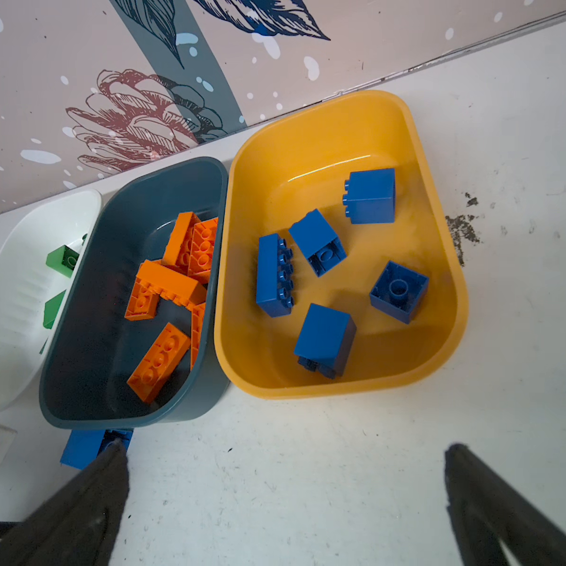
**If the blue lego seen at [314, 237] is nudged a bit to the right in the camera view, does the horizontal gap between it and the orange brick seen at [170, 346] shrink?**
no

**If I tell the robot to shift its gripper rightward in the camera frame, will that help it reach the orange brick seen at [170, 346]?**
no

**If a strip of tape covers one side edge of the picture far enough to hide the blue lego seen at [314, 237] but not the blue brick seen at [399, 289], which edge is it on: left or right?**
left

